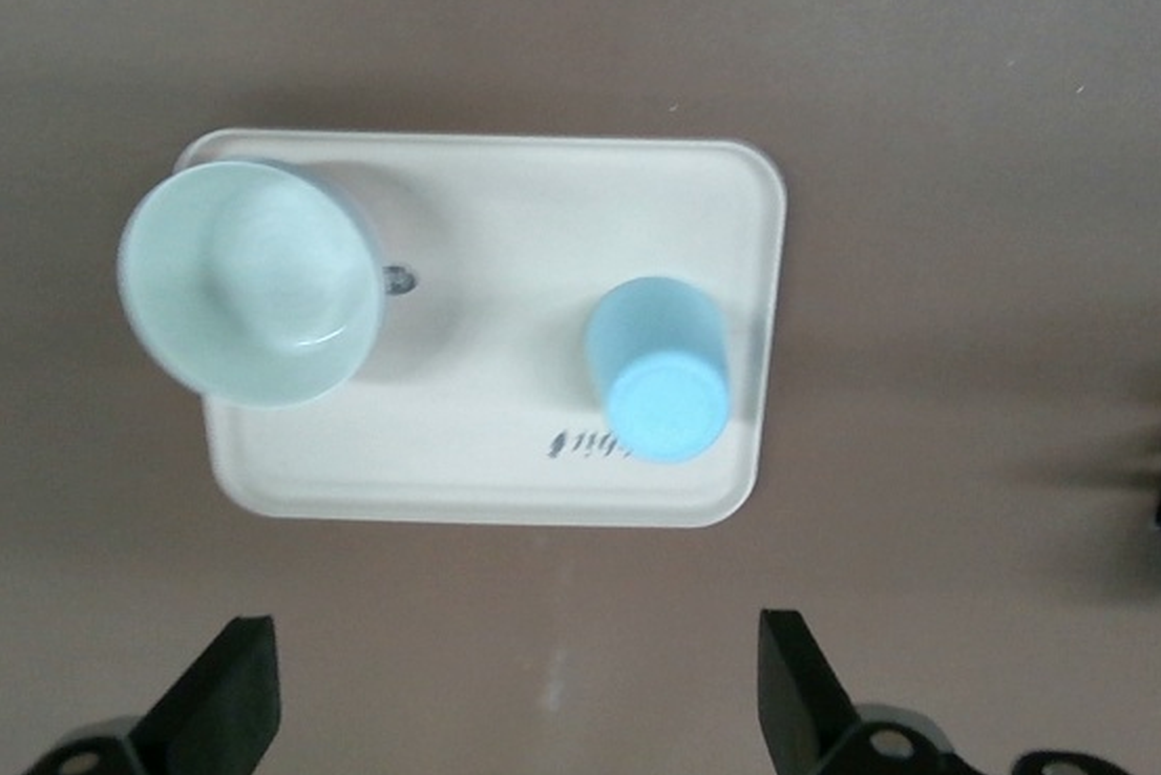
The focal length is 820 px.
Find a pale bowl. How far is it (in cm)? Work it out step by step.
Location: (246, 282)
Endpoints: (155, 189), (345, 380)
Size in the image = sqrt((345 - 155)^2 + (380 - 189)^2) = 269 px
True size: about 12.1 cm
Depth = focal length * true size / size in the image = 820 * 12.1 / 269 = 36.9 cm
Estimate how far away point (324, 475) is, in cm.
46.8
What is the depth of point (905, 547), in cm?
48.5
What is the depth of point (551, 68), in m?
0.392
